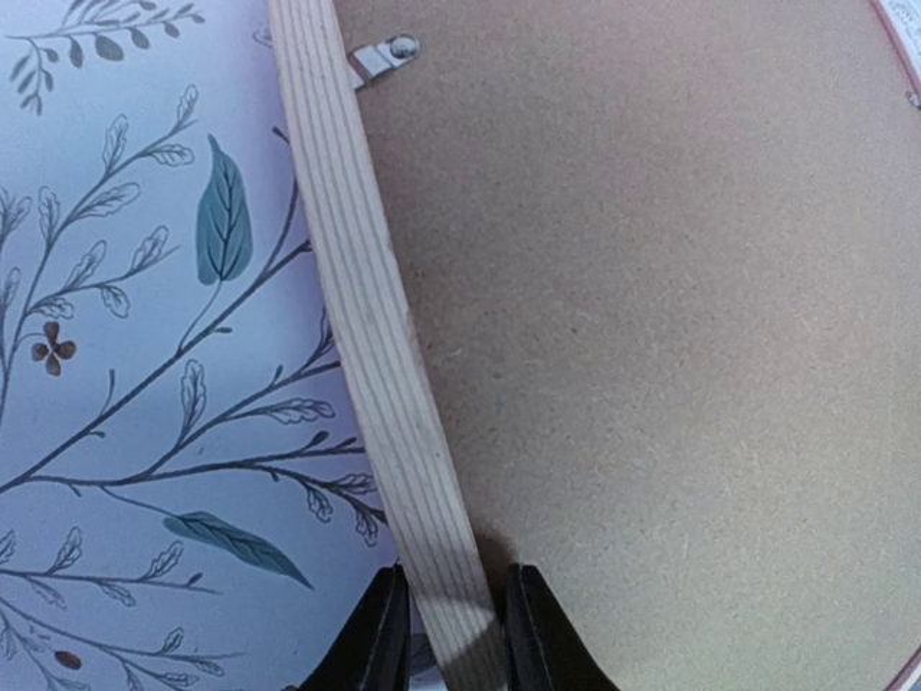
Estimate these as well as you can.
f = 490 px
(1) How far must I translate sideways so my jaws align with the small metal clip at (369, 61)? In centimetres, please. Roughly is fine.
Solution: Left: 2cm.
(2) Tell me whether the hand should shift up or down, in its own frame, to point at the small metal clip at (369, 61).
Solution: Up.
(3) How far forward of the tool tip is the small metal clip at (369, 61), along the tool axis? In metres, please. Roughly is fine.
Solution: About 0.06m.
